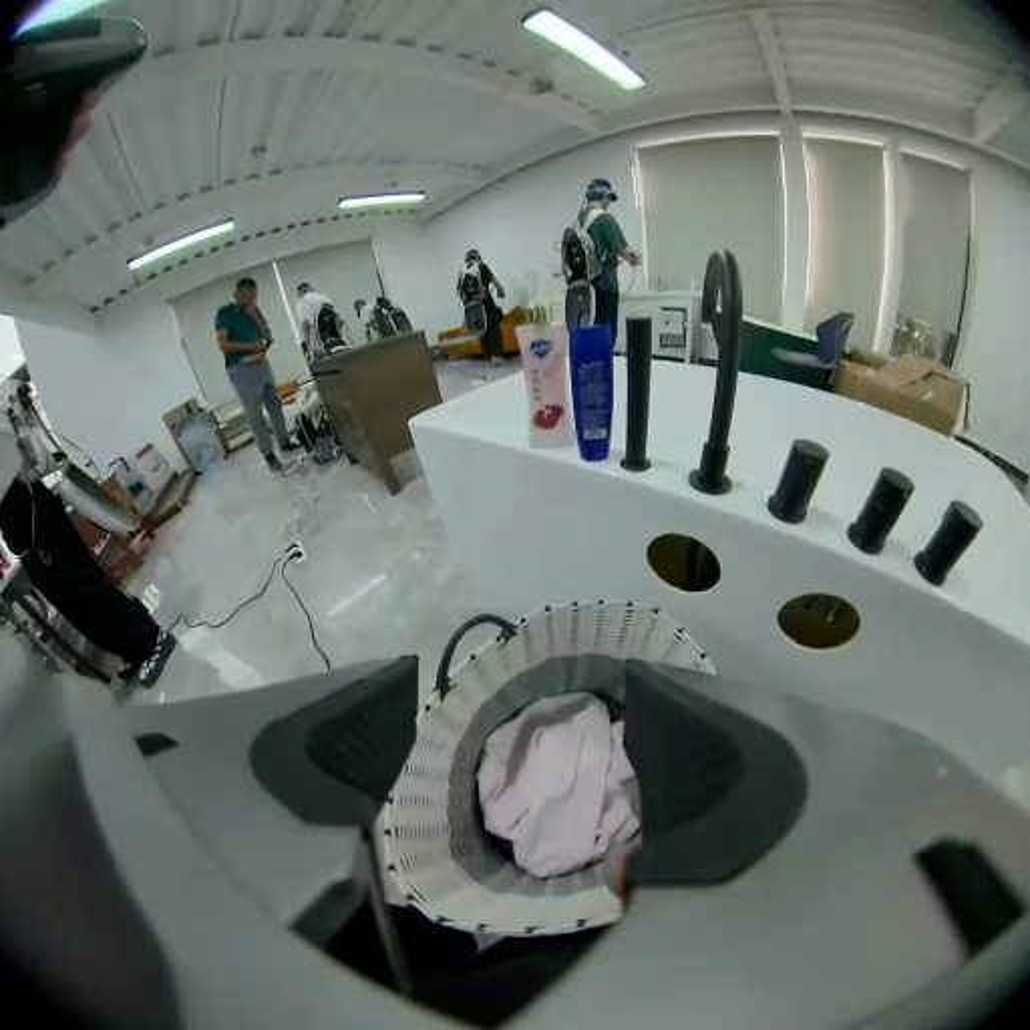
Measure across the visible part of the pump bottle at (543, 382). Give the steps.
True size ≈ 18.8 cm
Edge pixels: (540, 323), (548, 448)
Size in the image = √((548 - 540)² + (448 - 323)²) = 125 px
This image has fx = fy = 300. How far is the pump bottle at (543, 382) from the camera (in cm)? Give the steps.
Depth = focal length · true size / size in the image = 300 · 18.8 / 125 = 45.1 cm
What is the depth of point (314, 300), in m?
2.721
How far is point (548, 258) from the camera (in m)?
3.608
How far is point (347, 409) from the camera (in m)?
1.423
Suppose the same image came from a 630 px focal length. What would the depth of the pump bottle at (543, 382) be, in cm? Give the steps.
Depth = focal length · true size / size in the image = 630 · 18.8 / 125 = 94.8 cm
